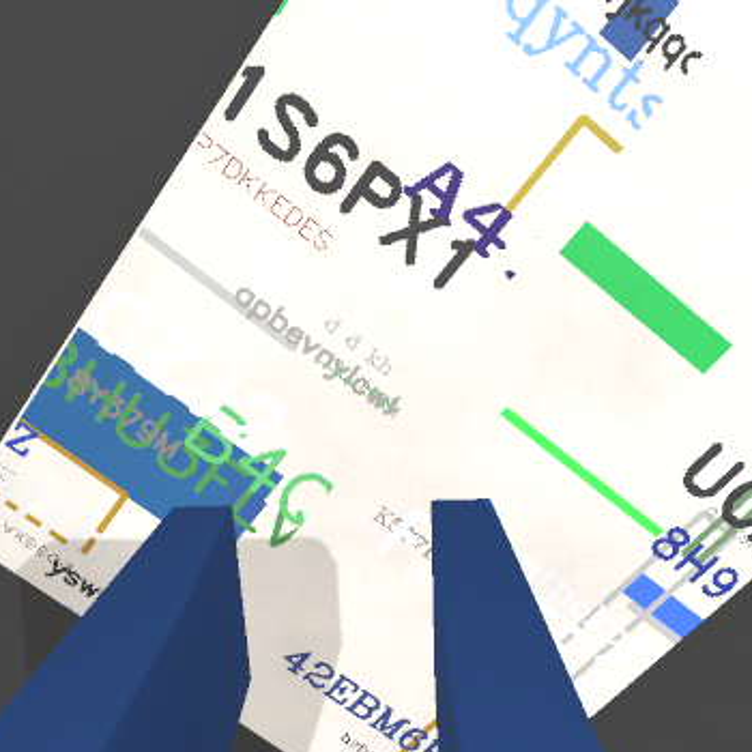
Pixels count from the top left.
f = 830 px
What's the horizontal offset of the book at 510,331 from the tool tip in this view?
0.030m to the right
gap between jaw tips and the spot at 654,606?
about 0.122m
In order to align with the spot at 99,209, should the arm translate left or right?
left
Would a 0.2m advance of the TCP along its approach vector fall short of the book at 510,331?
no
In the wrist camera's image, what's the vertical gap between the book at 510,331 and the gripper's pointing direction?
0.009m up
Forward gap along the gripper's axis between gripper tips and the spot at 99,209?
about 0.106m
